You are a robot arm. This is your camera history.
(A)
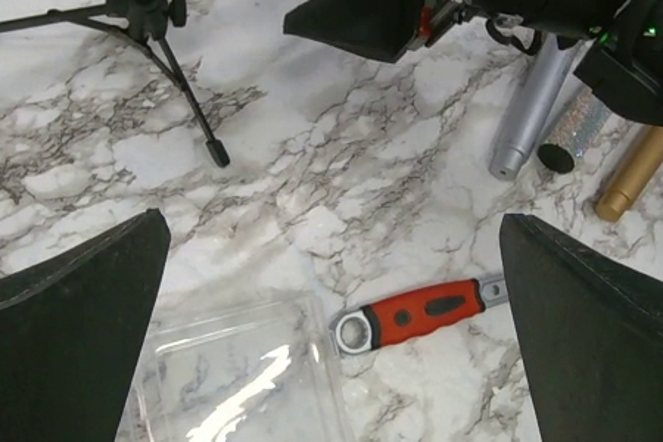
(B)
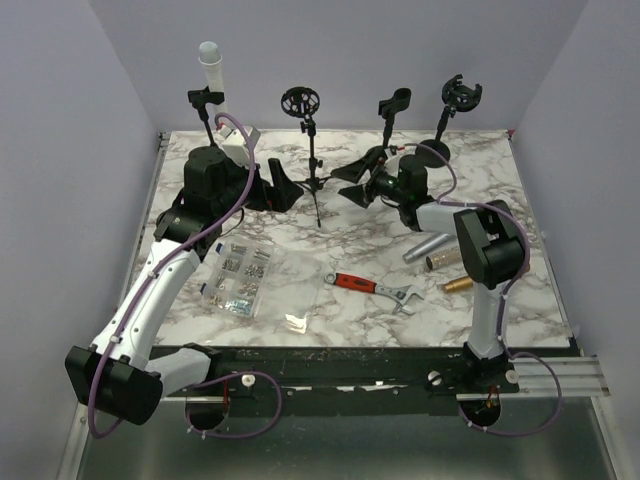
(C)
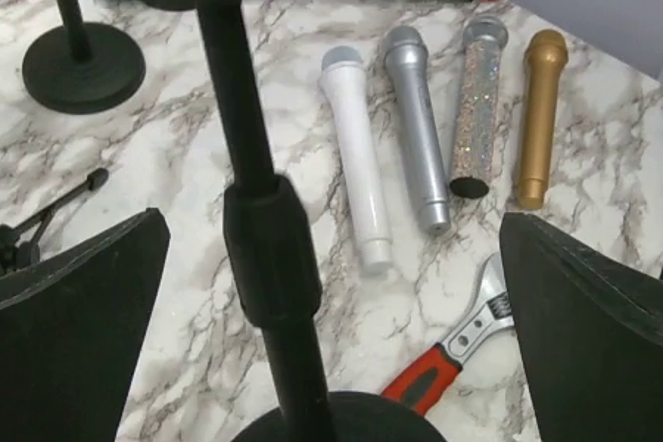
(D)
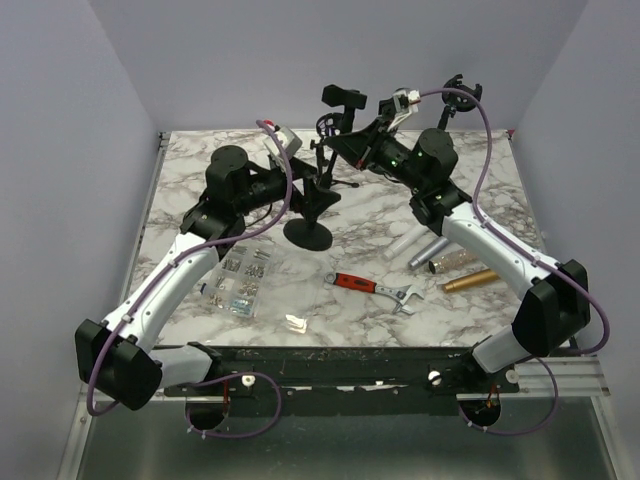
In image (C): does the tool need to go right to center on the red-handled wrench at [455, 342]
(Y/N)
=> Y.
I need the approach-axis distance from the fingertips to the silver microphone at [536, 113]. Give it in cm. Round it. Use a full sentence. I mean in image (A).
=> The axial distance from the jaws to the silver microphone at [536, 113] is 30 cm.
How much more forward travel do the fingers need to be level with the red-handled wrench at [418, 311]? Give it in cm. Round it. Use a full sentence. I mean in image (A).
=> Projected onto the approach axis, the distance from the fingertips to the red-handled wrench at [418, 311] comes to 12 cm.
